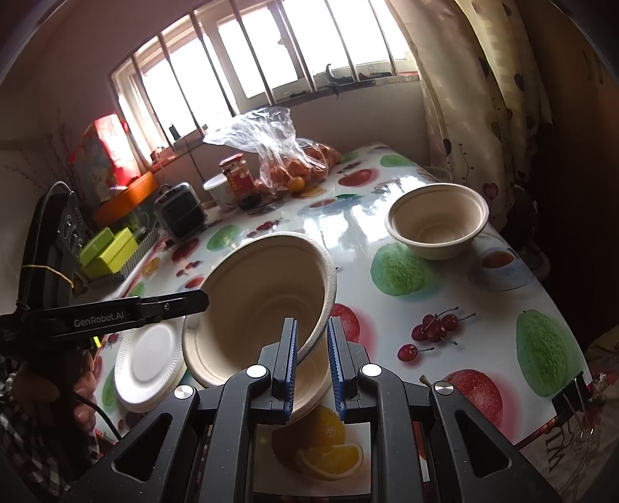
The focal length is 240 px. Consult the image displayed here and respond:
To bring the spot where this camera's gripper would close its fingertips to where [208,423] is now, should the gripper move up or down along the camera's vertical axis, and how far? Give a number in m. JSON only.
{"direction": "down", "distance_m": 0.017}

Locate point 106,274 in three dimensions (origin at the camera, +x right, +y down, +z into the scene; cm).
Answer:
(-65.1, 3.8, 56.3)

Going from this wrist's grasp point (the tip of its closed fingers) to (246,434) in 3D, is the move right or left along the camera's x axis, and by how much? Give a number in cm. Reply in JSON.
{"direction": "left", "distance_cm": 1.8}

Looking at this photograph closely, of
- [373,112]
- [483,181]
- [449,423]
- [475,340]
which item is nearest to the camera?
[449,423]

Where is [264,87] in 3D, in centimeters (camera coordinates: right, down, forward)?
(-14.5, -56.9, 60.9)

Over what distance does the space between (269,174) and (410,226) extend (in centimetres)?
39.7

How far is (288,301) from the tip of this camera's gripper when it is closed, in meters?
0.075

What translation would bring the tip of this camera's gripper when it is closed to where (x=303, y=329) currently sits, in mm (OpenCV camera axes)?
(-5, 15, 50)

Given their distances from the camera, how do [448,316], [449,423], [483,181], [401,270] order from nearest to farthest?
[449,423] < [448,316] < [401,270] < [483,181]

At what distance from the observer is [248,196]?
22.15 inches

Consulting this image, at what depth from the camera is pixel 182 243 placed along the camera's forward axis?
0.566 m

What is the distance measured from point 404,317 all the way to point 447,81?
534 mm

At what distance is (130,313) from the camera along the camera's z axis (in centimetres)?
10.5

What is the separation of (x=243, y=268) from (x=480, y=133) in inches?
22.09

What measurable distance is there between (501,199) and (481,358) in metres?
0.461

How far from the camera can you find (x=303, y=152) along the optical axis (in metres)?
0.541

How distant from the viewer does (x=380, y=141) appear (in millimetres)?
688

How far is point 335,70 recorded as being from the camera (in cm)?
60.9

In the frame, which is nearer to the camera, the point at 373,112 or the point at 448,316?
the point at 448,316

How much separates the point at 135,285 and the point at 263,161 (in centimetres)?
46.1

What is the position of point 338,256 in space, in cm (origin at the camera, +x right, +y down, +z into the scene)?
(4.1, -0.9, 32.9)

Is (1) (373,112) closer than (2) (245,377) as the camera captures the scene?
No

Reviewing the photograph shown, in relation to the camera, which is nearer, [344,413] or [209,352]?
[344,413]

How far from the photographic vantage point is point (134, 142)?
674mm

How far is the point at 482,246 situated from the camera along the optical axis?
24.0 cm

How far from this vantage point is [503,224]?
0.441 metres

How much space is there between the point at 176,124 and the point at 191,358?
90.4 cm
